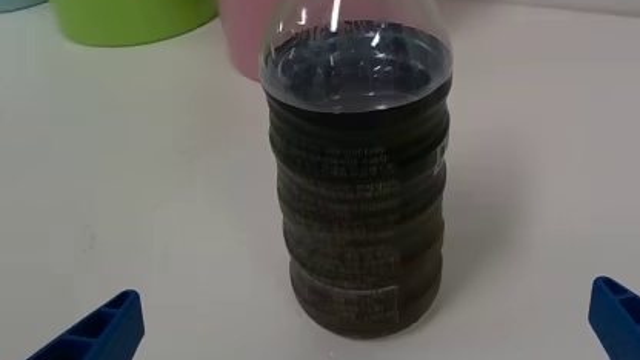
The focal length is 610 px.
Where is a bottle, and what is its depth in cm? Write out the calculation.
Position in the image: (359, 126)
Endpoints: (268, 104), (446, 104)
Size in pixels = 446 − 268 = 178 px
Real size ≈ 6.2 cm
Depth = focal length × real size ÷ size in pixels = 610 × 6.2 ÷ 178 = 21.2 cm
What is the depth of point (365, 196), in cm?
21.4
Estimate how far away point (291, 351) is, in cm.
25.7
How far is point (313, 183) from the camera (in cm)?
21.6
